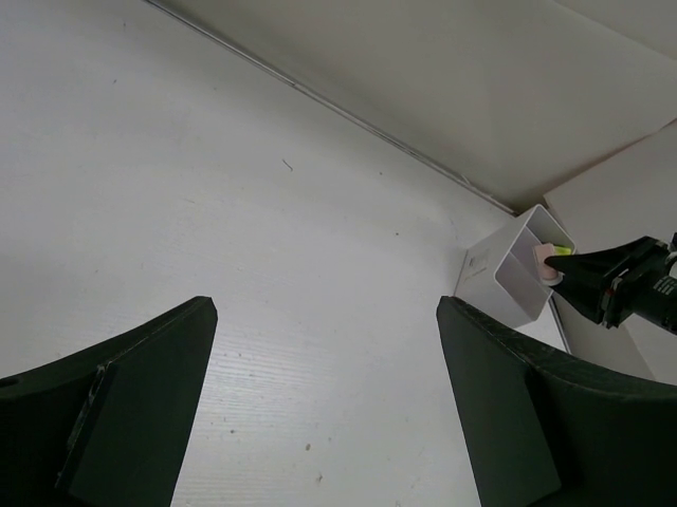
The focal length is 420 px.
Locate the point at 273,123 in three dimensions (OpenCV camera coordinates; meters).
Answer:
(-0.089, -0.179, 0.540)

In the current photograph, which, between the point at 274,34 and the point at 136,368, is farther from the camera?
the point at 274,34

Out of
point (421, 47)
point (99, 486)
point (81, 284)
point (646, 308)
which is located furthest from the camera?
point (421, 47)

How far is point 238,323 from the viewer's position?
37.0 centimetres

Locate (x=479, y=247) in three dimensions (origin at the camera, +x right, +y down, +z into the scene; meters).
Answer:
(0.223, -0.019, 0.667)

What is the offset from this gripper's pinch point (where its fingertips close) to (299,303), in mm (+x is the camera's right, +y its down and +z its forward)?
(-37, 29, 275)

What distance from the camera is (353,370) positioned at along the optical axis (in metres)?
0.427

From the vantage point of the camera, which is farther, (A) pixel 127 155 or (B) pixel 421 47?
(B) pixel 421 47

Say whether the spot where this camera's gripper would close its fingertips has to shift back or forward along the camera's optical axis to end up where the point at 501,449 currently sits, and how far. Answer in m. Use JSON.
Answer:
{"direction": "back", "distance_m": 0.057}

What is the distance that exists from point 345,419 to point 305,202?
0.829 ft

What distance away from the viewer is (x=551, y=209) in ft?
2.922

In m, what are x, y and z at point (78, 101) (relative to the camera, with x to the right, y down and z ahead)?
(-0.241, -0.145, 0.376)

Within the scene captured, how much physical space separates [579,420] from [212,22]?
656 mm

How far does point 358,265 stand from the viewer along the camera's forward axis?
0.509m

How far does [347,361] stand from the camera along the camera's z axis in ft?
1.397

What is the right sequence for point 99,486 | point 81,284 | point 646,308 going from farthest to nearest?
point 646,308, point 81,284, point 99,486

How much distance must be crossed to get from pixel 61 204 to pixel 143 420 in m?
0.297

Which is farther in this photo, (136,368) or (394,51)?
(394,51)

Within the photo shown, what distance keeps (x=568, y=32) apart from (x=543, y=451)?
0.713 metres

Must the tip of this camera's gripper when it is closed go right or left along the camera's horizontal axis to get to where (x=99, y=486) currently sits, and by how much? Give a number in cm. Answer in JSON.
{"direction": "left", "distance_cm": 4.1}

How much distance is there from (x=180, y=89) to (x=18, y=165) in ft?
0.663

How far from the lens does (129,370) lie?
90 millimetres

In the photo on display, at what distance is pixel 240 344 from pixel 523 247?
0.451 metres

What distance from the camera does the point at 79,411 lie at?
73 mm

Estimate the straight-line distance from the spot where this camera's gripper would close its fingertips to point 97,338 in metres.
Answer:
0.226

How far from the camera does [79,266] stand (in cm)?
31.0

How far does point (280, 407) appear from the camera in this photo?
1.171 feet
